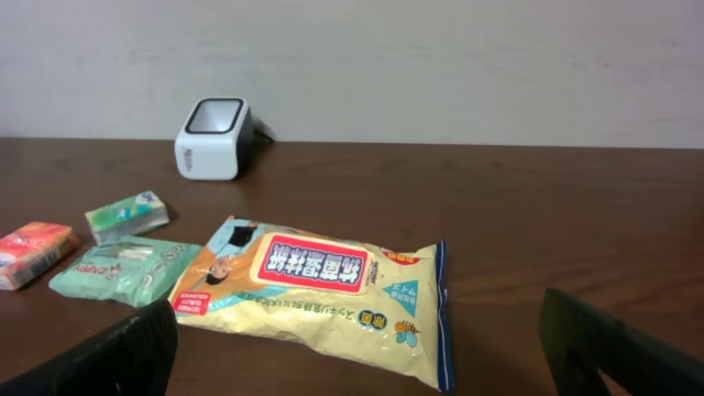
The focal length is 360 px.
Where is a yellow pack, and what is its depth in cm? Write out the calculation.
Position in the image: (279, 282)
Endpoints: (201, 254), (445, 316)
Size in the image = sqrt((445 - 201)^2 + (316 - 254)^2) = 252 px
True size: about 19.8 cm
Distance = focal length * true size / size in the image = 360 * 19.8 / 252 = 28.3 cm
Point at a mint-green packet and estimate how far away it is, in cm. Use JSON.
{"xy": [130, 268], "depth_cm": 30.5}
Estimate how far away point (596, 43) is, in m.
0.490
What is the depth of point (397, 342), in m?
0.233
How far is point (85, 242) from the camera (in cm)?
38.9
